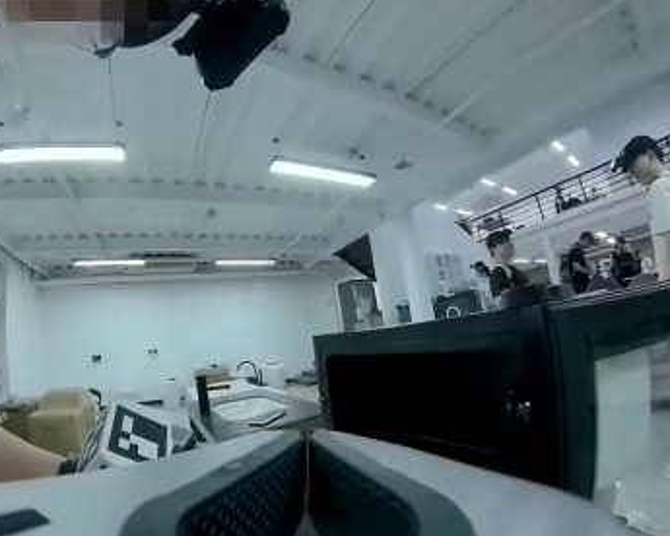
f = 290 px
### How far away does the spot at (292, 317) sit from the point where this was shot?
The spot at (292, 317) lies at roughly 595 centimeters from the camera.

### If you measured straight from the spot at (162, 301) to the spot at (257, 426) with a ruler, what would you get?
The spot at (162, 301) and the spot at (257, 426) are 508 centimeters apart.

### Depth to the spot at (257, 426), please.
The camera is separated from the spot at (257, 426) by 101 centimeters.

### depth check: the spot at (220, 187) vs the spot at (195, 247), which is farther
Given the spot at (220, 187) and the spot at (195, 247), the farther one from the lens is the spot at (195, 247).

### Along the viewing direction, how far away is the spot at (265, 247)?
The spot at (265, 247) sits 529 centimeters from the camera.

